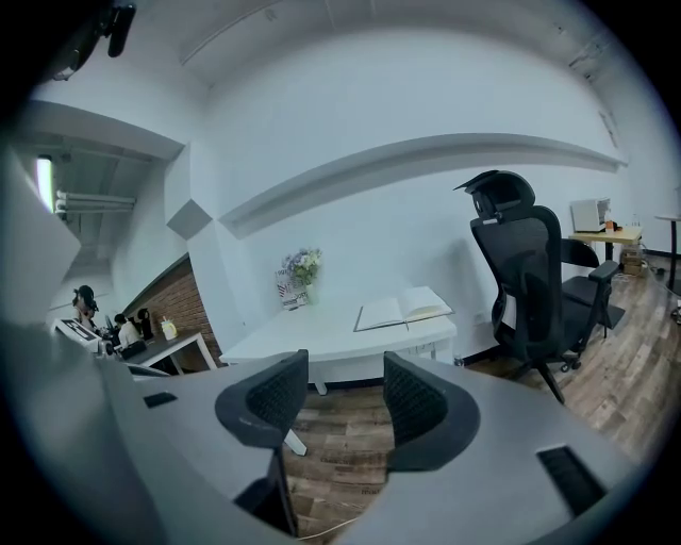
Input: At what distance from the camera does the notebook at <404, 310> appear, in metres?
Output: Roughly 0.494 metres from the viewpoint.
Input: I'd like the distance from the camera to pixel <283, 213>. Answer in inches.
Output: Roughly 39.0 inches.
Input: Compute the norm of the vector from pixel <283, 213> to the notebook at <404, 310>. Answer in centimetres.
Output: Straight line: 92.7 centimetres.
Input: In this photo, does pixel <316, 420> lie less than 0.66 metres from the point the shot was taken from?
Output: no
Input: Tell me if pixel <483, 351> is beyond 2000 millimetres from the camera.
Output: no
